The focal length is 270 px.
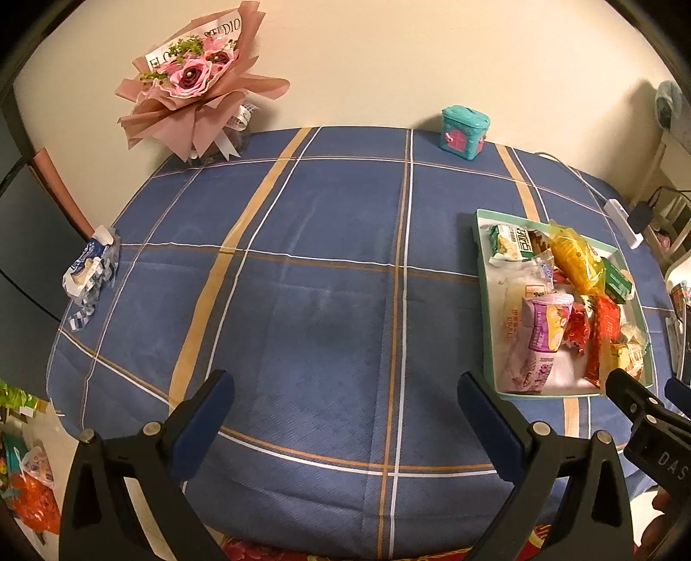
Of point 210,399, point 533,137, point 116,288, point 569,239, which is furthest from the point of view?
point 533,137

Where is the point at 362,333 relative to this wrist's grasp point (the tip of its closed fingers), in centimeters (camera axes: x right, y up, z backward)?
(1.8, -0.2, -12.8)

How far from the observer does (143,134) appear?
28.8cm

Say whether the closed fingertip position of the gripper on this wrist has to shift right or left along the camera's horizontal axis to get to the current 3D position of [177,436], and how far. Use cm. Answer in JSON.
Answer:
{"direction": "left", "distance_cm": 4.9}

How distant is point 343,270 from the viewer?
300 millimetres

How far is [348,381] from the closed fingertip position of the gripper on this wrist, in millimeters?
114

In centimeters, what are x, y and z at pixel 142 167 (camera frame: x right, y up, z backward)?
(-54.4, 34.8, -49.8)

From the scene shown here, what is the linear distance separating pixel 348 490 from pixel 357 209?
331 mm

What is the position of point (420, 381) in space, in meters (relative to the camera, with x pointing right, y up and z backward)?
(0.070, -0.079, -0.229)

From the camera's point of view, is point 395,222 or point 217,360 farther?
point 395,222

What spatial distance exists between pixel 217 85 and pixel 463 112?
0.43m

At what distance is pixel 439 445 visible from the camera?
19.7 centimetres

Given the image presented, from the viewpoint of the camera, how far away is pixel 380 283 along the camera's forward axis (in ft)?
0.94

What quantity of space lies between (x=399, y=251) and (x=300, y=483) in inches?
10.55

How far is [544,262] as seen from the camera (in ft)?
0.72

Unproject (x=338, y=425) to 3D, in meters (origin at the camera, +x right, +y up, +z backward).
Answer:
(-0.005, -0.115, -0.215)

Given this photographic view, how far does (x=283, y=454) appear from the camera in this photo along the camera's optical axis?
20.4 cm

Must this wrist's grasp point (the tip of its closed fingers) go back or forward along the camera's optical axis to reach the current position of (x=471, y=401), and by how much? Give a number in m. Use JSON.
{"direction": "back", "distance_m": 0.038}

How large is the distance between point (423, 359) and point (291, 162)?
399mm

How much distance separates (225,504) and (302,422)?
0.395 ft

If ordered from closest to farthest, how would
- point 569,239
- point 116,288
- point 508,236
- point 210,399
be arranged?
point 210,399, point 569,239, point 508,236, point 116,288

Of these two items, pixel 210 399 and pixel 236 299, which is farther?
pixel 236 299

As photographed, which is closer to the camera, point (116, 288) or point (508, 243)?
point (508, 243)

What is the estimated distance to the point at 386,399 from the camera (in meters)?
0.22

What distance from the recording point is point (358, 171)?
39.7cm

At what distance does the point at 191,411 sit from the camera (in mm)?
72

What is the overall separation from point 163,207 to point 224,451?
1.517ft
